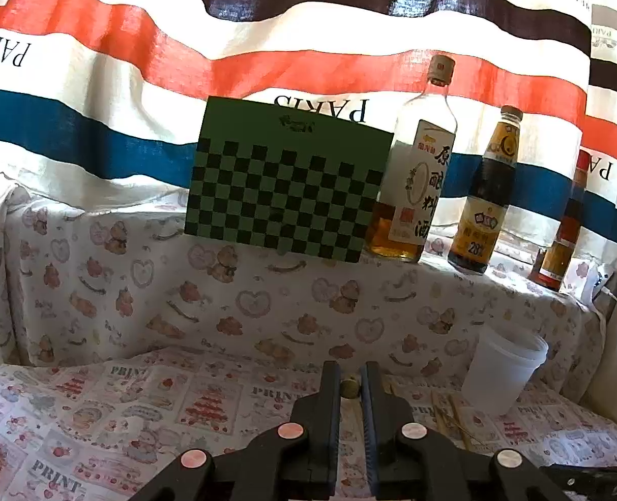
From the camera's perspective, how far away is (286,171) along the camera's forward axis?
0.896 ft

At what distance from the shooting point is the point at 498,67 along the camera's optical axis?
0.321m

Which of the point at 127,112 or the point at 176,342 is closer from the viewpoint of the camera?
the point at 127,112

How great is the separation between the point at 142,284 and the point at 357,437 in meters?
0.272

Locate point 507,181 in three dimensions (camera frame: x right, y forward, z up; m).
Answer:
(0.260, 0.349, 0.101)

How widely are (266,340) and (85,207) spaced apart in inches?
10.44

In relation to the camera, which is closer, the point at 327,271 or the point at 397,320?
the point at 327,271

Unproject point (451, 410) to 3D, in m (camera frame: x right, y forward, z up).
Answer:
(0.168, 0.308, -0.188)

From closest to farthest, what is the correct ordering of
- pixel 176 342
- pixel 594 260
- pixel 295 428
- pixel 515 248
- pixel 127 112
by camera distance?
pixel 295 428, pixel 127 112, pixel 176 342, pixel 594 260, pixel 515 248

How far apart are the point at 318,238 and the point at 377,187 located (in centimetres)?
7.3

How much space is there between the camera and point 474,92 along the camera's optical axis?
33.1 cm

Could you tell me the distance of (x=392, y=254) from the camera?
34.4 cm

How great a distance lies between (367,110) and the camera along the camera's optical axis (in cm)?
35.8

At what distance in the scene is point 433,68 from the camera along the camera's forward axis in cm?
29.9

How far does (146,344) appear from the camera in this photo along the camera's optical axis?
1.054 feet

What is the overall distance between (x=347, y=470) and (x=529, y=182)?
407 mm

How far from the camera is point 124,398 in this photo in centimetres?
24.4

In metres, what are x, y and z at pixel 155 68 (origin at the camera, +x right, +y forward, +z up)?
(-0.179, 0.285, 0.213)

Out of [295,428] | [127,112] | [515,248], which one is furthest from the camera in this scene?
[515,248]

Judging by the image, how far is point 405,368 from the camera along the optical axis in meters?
0.365

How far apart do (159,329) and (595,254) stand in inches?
26.46

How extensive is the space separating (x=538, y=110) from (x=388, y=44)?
0.220m
